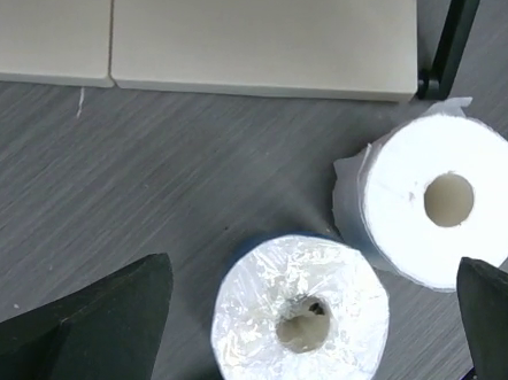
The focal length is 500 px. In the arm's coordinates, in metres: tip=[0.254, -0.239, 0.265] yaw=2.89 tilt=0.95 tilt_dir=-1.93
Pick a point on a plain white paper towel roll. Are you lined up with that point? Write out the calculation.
Plain white paper towel roll: pixel (299, 332)
Spot straight below the gripper: (276, 249)
Error right in the image ≈ 0.015 m
Error up in the image ≈ -0.052 m
Image right, in the arm's axes = (cos(yaw), sin(yaw)) = (cos(2.89), sin(2.89)) = (-0.969, 0.249)
Image up, in the arm's axes = (-sin(yaw), cos(yaw)) = (-0.249, -0.969)
Move = error right × image right + error up × image up = 0.015 × (-0.969, 0.249) + (-0.052) × (-0.249, -0.969) = (-0.002, 0.054) m
Goal = tip + move = (0.254, -0.239) + (-0.002, 0.054) = (0.252, -0.185) m
Distance to move = √((-0.002)² + 0.054²) = 0.054 m
Lined up (within 0.02 m)? 0.054 ≥ 0.02, so no
